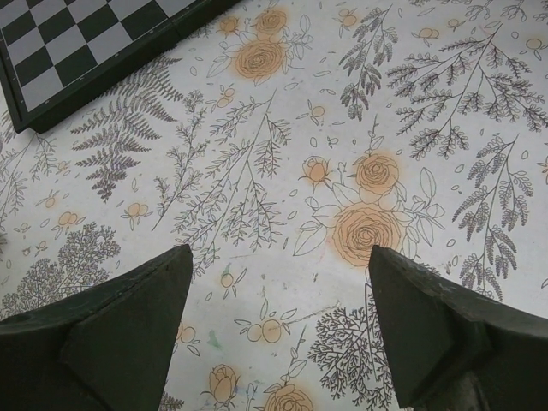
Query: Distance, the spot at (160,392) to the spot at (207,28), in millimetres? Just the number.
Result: 306
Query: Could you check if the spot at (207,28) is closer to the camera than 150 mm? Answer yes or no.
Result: no
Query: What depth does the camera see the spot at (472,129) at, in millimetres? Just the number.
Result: 225
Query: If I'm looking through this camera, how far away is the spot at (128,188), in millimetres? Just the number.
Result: 278
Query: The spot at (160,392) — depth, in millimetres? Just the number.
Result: 118
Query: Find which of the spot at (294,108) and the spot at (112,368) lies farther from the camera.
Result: spot at (294,108)
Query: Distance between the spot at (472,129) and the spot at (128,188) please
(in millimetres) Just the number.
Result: 241
